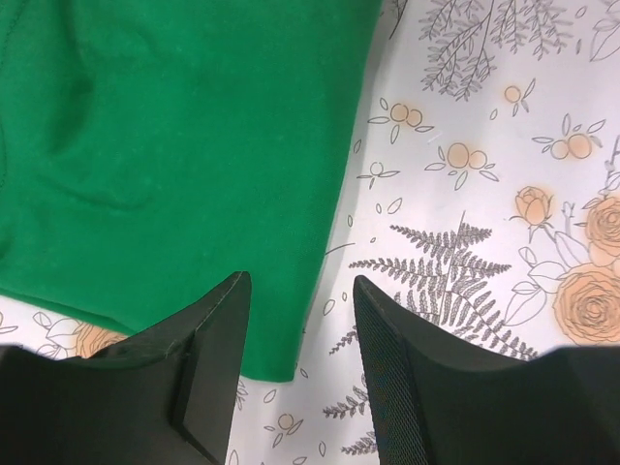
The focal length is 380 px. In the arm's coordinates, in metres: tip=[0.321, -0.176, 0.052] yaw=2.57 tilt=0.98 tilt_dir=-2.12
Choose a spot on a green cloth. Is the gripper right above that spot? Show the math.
Green cloth: pixel (175, 133)
Spot straight below the gripper: (301, 280)
Gap right in the image ≈ -0.058 m
Gap up in the image ≈ 0.068 m
Image right, in the arm's axes = (cos(yaw), sin(yaw)) = (cos(2.57), sin(2.57)) = (-0.841, 0.541)
Image up, in the arm's axes = (-sin(yaw), cos(yaw)) = (-0.541, -0.841)
Move = gap right × image right + gap up × image up = -0.058 × (-0.841, 0.541) + 0.068 × (-0.541, -0.841) = (0.012, -0.089) m
Goal = tip + move = (0.321, -0.176) + (0.012, -0.089) = (0.333, -0.265) m
Length of the move = √(0.012² + (-0.089)²) = 0.090 m
Lined up (within 0.02 m)? 0.090 ≥ 0.02, so no
